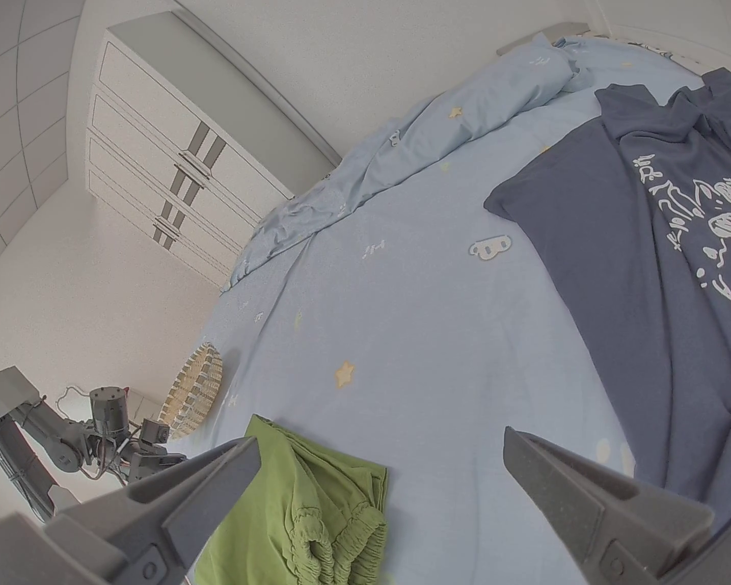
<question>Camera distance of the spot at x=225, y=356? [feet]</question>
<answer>2.3</answer>
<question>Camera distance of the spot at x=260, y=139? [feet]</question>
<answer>4.3</answer>
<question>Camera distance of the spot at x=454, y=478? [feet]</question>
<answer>0.6</answer>
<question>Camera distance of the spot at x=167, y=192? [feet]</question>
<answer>5.1</answer>
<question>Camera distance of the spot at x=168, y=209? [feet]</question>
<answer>5.5</answer>
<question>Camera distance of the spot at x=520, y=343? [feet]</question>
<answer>0.7</answer>
